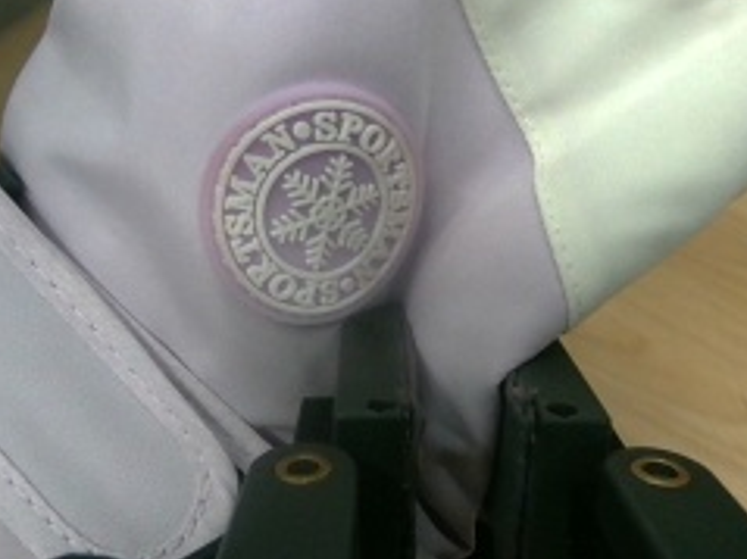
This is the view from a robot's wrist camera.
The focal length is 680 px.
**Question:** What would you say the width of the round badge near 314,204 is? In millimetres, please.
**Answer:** 25 millimetres.

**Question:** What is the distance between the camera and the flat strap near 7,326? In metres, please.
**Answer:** 0.082 metres.

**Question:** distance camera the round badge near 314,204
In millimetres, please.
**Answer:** 84 millimetres.

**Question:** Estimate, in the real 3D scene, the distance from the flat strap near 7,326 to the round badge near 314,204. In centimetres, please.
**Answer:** 4.0 centimetres.

